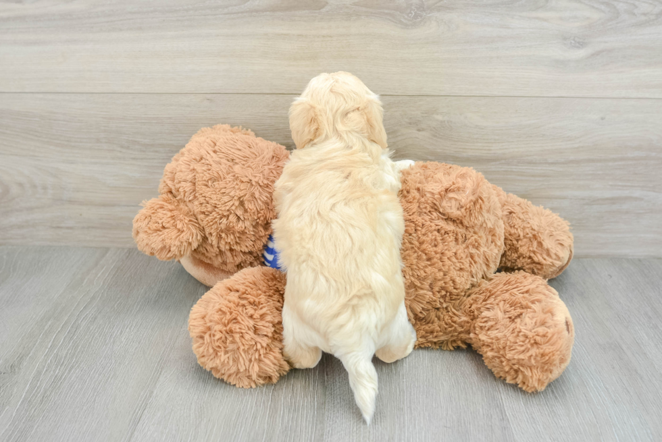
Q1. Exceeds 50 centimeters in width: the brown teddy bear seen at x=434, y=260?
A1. No.

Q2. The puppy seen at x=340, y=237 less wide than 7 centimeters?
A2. No.

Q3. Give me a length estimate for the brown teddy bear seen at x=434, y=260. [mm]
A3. 439 millimeters.

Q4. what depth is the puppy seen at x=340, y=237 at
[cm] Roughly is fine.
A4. 57 centimeters.

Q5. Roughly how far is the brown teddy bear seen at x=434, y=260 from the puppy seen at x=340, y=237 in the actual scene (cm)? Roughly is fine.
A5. 12 centimeters.

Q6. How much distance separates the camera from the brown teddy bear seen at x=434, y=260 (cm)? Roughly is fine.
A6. 64 centimeters.

